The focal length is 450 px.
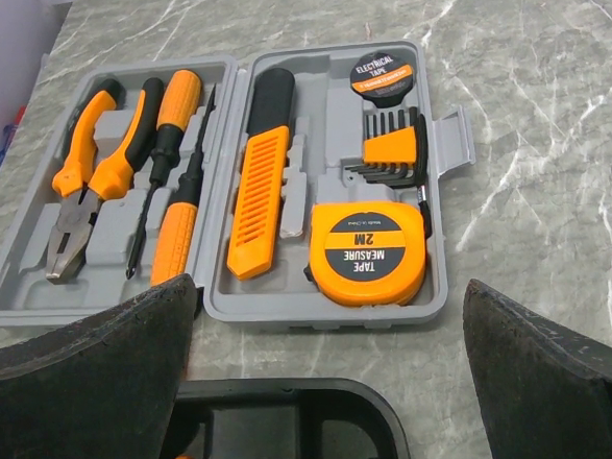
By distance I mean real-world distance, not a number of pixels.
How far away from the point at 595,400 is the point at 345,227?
0.172 m

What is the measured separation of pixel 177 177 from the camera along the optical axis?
292 mm

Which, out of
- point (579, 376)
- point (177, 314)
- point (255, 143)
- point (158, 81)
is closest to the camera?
point (579, 376)

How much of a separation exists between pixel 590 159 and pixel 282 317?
0.205 meters

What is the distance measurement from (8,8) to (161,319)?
446 millimetres

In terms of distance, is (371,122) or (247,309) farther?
(371,122)

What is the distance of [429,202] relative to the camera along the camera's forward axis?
0.238 m

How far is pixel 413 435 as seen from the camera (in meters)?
0.199

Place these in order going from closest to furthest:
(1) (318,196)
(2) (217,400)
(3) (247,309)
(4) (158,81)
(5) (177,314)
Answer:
(5) (177,314), (2) (217,400), (3) (247,309), (1) (318,196), (4) (158,81)

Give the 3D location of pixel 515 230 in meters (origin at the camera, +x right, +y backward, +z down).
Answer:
(0.117, -0.242, 0.000)

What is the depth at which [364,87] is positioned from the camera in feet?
0.972

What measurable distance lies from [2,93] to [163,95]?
0.183 m

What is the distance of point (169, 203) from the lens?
276 mm

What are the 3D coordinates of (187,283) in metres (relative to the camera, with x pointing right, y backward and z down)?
(-0.037, -0.144, 0.017)

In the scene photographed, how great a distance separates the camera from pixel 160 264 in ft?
0.804

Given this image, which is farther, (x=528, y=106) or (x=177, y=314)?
(x=528, y=106)

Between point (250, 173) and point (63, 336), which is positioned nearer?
point (63, 336)

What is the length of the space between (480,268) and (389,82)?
0.139 m

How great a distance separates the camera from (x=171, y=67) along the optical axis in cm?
33.5

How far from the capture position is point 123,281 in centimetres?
26.0

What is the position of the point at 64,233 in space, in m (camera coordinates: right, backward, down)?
(-0.140, -0.274, 0.002)

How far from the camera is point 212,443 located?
0.190 metres

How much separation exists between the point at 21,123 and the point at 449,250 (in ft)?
1.113
